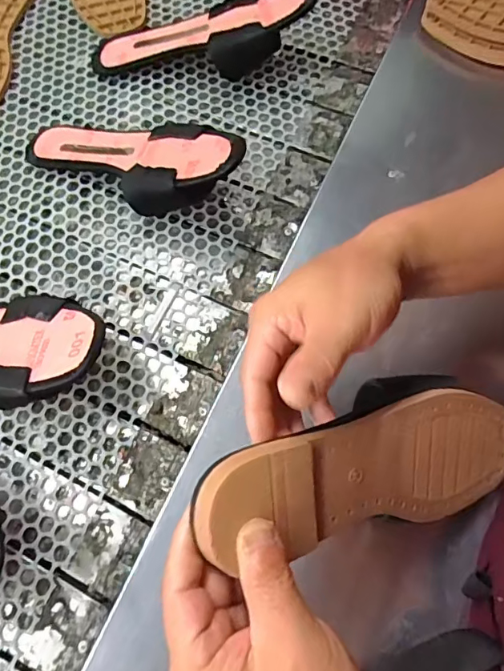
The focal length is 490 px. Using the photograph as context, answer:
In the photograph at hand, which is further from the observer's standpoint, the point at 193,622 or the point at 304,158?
the point at 304,158

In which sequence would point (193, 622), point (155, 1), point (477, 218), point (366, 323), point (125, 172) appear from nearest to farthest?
point (193, 622)
point (366, 323)
point (477, 218)
point (125, 172)
point (155, 1)

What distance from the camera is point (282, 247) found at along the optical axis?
1.593 feet

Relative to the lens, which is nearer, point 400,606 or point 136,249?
point 400,606

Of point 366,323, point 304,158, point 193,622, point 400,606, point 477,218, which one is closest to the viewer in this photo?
point 193,622

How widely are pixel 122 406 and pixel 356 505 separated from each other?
0.747 ft

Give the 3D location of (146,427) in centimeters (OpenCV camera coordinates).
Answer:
(-9.3, 8.1, 42.4)

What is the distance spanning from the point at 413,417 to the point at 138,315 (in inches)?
10.41

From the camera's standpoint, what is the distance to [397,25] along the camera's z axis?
0.58 m

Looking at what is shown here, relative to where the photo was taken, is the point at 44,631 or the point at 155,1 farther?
the point at 155,1

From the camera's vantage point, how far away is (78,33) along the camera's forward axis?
0.58 metres

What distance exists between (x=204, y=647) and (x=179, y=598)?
2.2 centimetres

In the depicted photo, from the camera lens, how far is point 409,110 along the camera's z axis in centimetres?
51.4

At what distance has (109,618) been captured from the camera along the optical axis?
1.182ft

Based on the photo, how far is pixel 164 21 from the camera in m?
0.60

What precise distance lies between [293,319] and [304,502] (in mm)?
97

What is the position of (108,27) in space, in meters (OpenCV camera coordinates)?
(-0.176, -0.378, 0.581)

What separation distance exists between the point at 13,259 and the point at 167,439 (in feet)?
0.79

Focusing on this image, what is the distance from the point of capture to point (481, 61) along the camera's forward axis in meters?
0.54

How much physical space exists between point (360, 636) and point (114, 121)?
53.7 cm

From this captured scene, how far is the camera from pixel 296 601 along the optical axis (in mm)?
220

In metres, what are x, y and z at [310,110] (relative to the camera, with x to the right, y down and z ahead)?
(0.064, -0.250, 0.544)

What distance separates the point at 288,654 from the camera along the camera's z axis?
0.21 m
